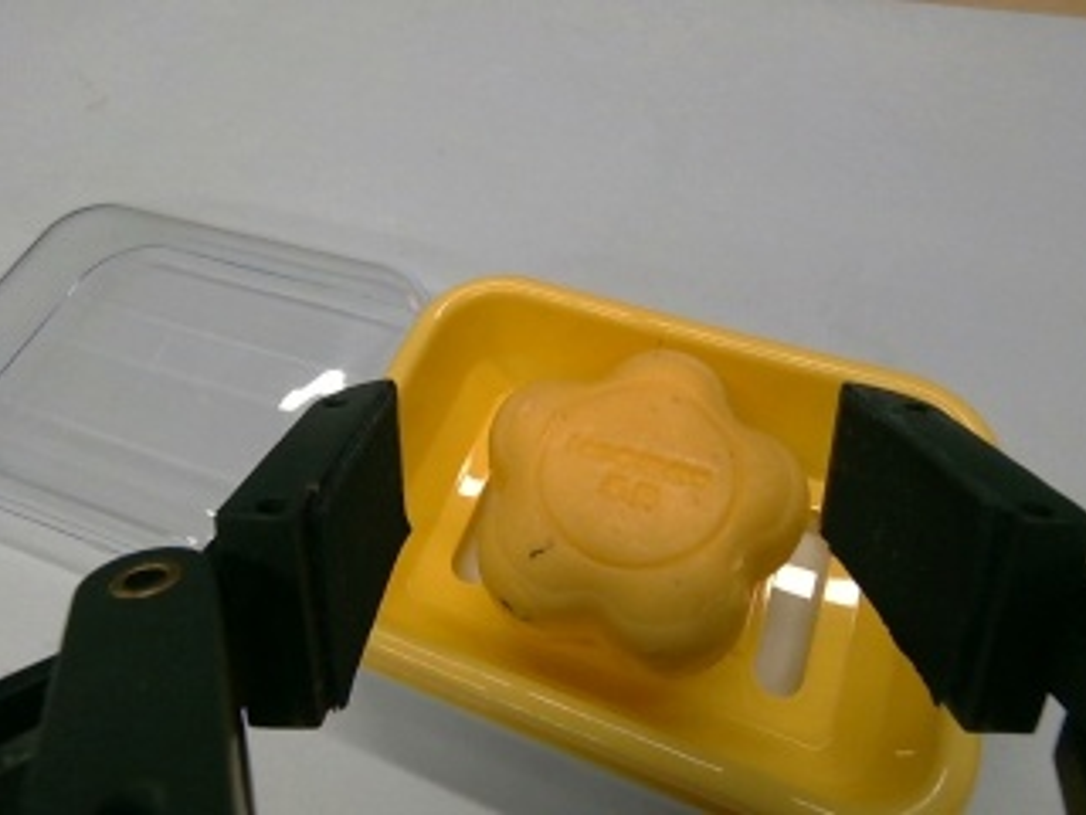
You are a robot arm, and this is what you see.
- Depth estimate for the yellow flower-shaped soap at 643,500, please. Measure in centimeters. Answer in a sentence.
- Measured from the camera, the yellow flower-shaped soap at 643,500 is 13.4 cm away.
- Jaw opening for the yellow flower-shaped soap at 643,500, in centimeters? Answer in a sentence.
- For the yellow flower-shaped soap at 643,500, the width is 6.0 cm.
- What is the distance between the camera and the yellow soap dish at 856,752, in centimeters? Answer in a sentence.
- In this image, the depth of the yellow soap dish at 856,752 is roughly 13.8 cm.
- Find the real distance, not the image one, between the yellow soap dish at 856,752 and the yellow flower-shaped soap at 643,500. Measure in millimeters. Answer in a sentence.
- A string stretched from the yellow soap dish at 856,752 to the yellow flower-shaped soap at 643,500 would measure 63 mm.
